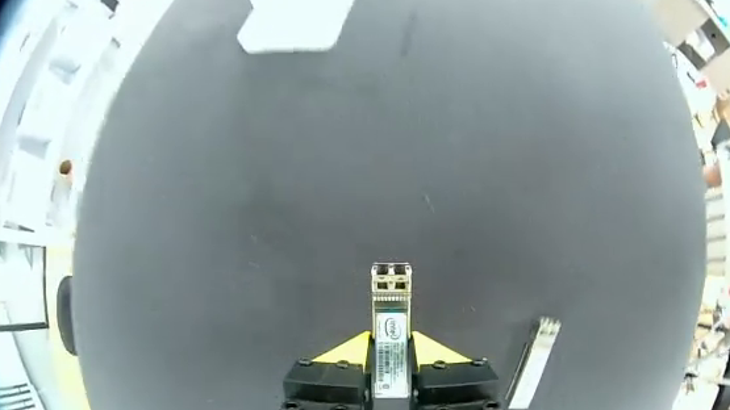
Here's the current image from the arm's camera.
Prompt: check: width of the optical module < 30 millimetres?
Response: Yes

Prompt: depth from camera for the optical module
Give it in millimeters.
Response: 103 millimetres

